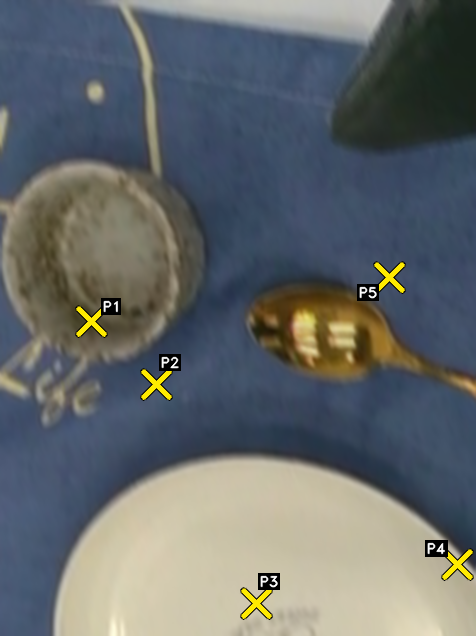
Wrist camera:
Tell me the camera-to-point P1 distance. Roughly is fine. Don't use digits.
Thirty-eight centimetres.
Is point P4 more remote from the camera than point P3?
No.
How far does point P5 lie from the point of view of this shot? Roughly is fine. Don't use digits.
Thirty-five centimetres.
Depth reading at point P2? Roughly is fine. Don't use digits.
Thirty-nine centimetres.
